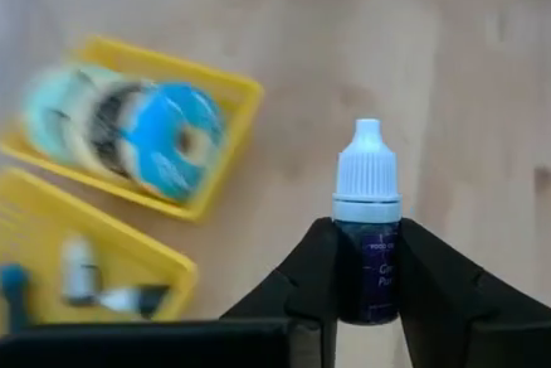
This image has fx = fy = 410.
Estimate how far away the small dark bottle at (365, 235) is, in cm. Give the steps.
Physical size ≈ 5.2 cm
Opposite edges: (362, 324), (370, 120)
Size in the image = √((370 − 362)² + (324 − 120)²) = 204 px
Distance = focal length × physical size / size in the image = 410 × 5.2 / 204 = 10.5 cm
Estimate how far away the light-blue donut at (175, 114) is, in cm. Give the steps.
Physical size ≈ 7.4 cm
Opposite edges: (143, 185), (199, 91)
Size in the image = √((199 − 143)² + (185 − 91)²) = 109 px
Distance = focal length × physical size / size in the image = 410 × 7.4 / 109 = 27.8 cm
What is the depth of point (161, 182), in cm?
25.9
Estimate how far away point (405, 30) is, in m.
0.41
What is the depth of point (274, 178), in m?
0.32
